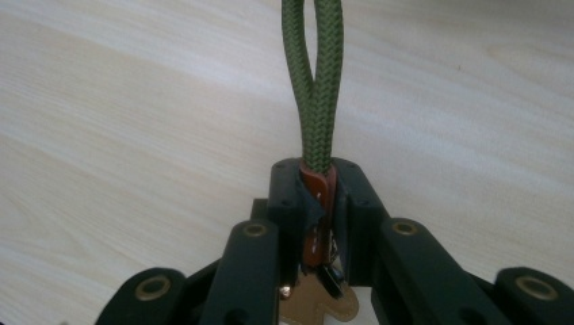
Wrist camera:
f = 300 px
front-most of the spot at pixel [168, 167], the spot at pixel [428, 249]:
The spot at pixel [428, 249]
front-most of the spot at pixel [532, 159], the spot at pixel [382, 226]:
The spot at pixel [382, 226]
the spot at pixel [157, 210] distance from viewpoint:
7 inches
